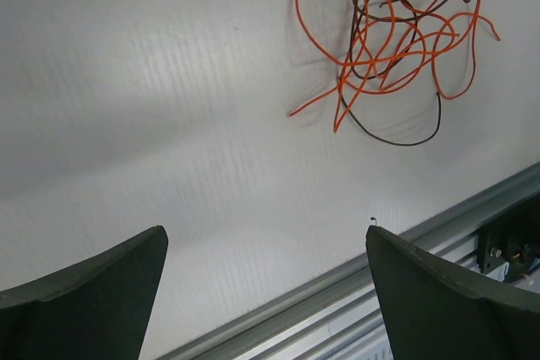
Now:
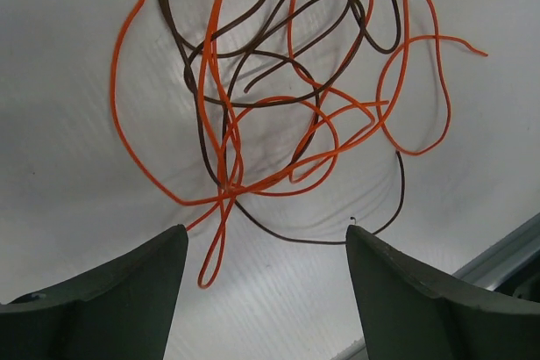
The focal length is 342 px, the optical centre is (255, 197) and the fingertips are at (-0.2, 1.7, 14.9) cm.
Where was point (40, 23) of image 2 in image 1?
out of view
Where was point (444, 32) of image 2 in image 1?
[481, 13]
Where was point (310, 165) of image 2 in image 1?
[398, 75]
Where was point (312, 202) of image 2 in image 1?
[385, 111]
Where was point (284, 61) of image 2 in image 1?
out of view
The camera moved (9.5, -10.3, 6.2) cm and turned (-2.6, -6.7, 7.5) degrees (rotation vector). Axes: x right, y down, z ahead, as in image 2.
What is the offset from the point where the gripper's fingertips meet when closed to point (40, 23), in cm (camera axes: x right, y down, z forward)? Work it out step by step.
Match in image 1: out of view, so can't triangulate
Estimated depth ≈ 13.1 cm
Right of the camera = (x - centre x) × depth / focal length = (40 - 255) × 13.1 / 342 = -8.2 cm
Down from the camera = (y - centre y) × depth / focal length = (23 - 197) × 13.1 / 342 = -6.7 cm
Offset = (right, down, depth) - fingertips = (-8.2, -6.7, 13.1) - (-0.2, 1.7, 14.9) = (-8.0, -8.4, -1.8) cm
Between the fingers? no
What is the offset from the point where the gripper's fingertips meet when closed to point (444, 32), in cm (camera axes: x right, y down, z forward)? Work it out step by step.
Match in image 1: (481, 13)
Lens distortion: too large to triangulate
Estimated depth ≈ 19.7 cm
Right of the camera ≈ 11.3 cm
Down from the camera ≈ -9.8 cm
Offset = (right, down, depth) - fingertips = (11.3, -9.8, 19.7) - (-0.2, 1.7, 14.9) = (11.5, -11.5, 4.8) cm
Between the fingers? no
